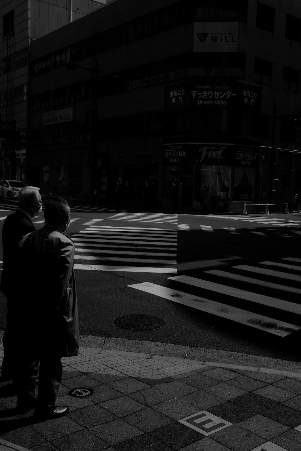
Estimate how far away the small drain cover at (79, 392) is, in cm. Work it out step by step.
Edge pixels: (68, 392), (93, 392)
Real size ≈ 22.8 cm
Apparent size = 93 - 68 = 25 px
Focal length ≈ 440 px
Depth = focal length * real size / apparent size = 440 * 22.8 / 25 = 401.3 cm
